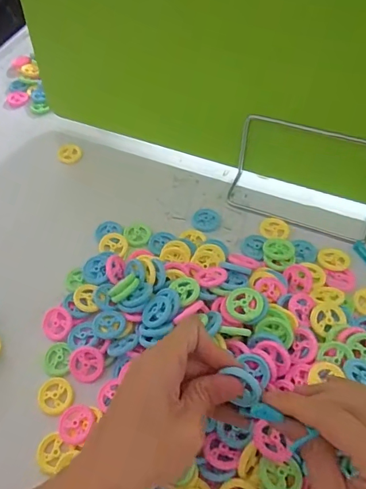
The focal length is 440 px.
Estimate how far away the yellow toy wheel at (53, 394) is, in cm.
36.6
